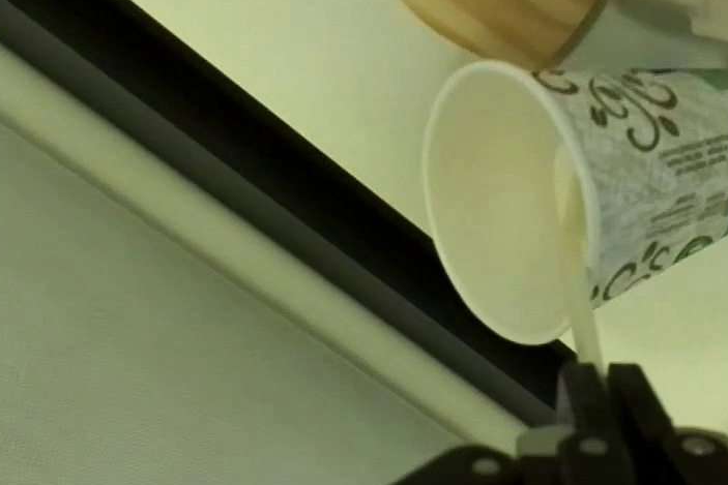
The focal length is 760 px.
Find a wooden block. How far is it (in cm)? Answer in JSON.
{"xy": [498, 5], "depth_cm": 28.7}
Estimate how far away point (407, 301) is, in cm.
72.9
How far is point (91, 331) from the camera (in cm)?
30.3
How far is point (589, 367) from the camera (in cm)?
16.3
